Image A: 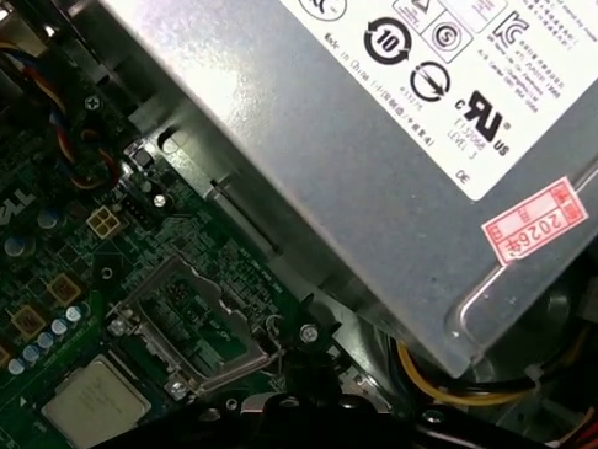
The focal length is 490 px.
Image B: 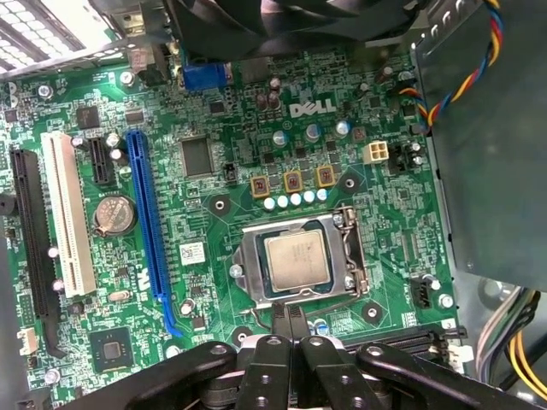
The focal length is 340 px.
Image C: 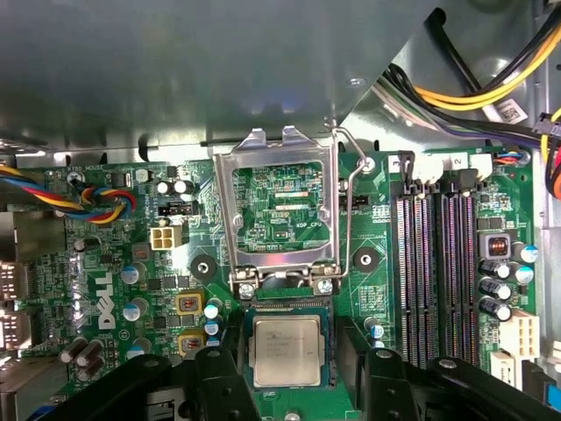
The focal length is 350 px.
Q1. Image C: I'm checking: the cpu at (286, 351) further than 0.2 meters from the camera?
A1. no

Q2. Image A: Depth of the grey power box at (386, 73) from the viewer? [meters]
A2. About 0.069 meters.

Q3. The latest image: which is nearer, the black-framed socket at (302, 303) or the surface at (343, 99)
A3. Looks like the surface at (343, 99).

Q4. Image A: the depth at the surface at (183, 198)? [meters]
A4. 0.207 meters or so.

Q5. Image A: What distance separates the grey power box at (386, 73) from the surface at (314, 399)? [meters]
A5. That's roughly 0.090 meters.

